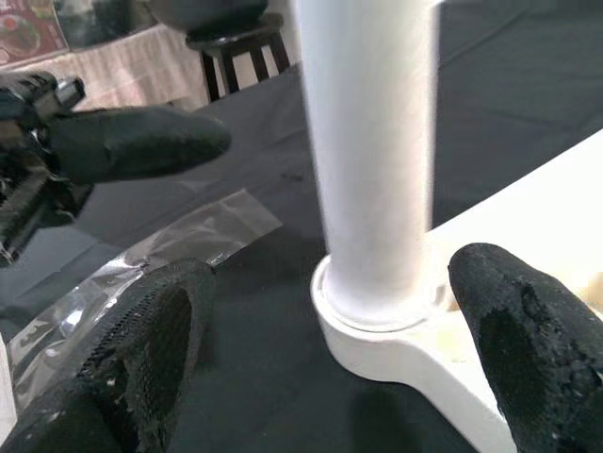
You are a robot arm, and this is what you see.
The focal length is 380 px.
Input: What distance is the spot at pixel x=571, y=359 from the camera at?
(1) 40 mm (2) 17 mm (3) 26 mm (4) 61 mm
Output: (4) 61 mm
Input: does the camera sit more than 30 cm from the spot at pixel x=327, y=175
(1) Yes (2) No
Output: (2) No
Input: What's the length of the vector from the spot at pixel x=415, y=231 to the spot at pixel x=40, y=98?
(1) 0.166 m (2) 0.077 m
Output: (1) 0.166 m
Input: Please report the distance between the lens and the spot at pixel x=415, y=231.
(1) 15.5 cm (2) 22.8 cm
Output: (1) 15.5 cm
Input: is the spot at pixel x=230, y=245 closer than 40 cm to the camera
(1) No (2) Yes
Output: (2) Yes
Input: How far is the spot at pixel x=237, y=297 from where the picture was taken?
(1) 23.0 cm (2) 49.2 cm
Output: (1) 23.0 cm
